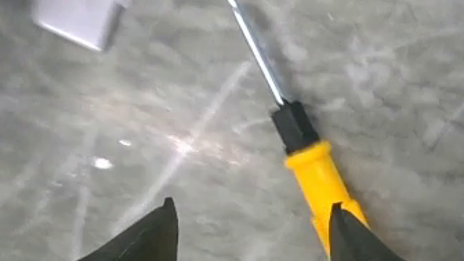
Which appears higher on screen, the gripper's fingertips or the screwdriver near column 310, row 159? The screwdriver near column 310, row 159
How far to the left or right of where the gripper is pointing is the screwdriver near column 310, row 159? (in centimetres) Right by 2 centimetres
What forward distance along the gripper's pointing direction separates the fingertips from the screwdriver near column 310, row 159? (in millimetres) 46 millimetres
